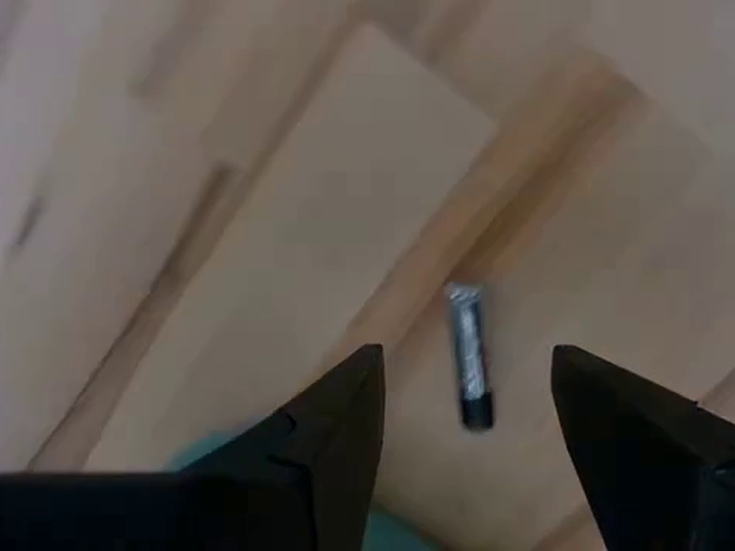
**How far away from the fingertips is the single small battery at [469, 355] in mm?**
23

